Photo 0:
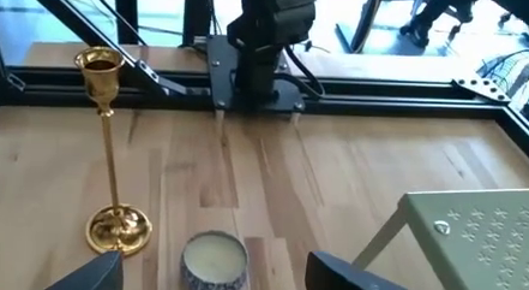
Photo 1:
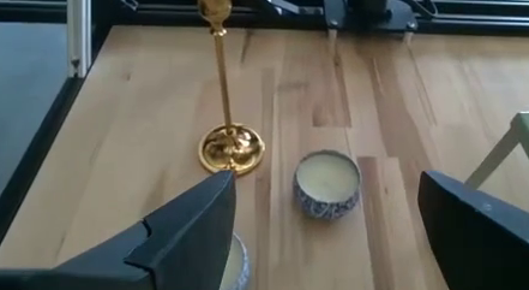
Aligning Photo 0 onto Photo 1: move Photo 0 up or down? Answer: up
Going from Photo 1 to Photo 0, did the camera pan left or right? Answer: right
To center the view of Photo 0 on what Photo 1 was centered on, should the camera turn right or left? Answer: left
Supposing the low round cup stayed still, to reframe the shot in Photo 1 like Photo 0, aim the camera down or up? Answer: up
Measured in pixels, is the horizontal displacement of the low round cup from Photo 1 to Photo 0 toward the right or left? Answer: left
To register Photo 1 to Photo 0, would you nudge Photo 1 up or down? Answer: down
